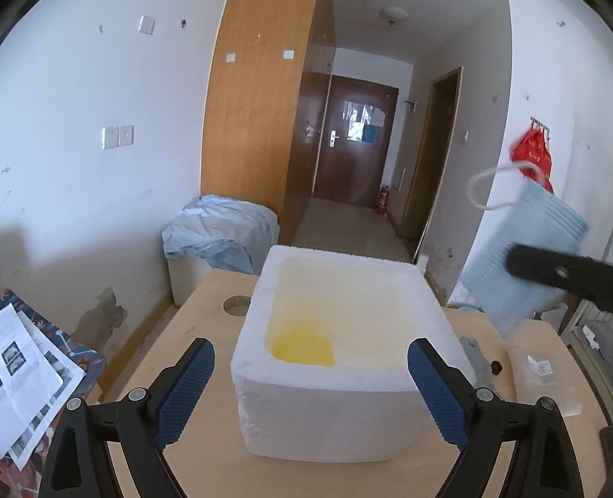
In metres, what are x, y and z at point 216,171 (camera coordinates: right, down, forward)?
(-0.578, -0.505, 1.532)

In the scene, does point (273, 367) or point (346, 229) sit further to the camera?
point (346, 229)

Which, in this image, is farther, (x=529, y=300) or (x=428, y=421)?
(x=428, y=421)

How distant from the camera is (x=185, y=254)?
120.4 centimetres

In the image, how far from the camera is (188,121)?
1222mm

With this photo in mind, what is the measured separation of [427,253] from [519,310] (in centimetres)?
222.9

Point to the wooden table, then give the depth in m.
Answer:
[209,312], 0.396 m

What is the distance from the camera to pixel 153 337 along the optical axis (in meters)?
1.152

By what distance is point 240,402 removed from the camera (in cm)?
14.4

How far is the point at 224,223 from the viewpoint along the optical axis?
1.322 m

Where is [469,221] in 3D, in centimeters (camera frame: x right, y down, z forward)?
(111.1, -20.9, 148.9)

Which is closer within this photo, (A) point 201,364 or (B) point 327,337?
(A) point 201,364

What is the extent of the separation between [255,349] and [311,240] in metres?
2.411

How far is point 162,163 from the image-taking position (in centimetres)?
110.4

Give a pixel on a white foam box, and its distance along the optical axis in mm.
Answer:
(350,396), 132 mm

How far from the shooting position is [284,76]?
4.086 ft

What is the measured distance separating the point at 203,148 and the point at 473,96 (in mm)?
2024

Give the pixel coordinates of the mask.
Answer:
[534,218]

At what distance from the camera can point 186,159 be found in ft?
4.336

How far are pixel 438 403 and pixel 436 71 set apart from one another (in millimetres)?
3256
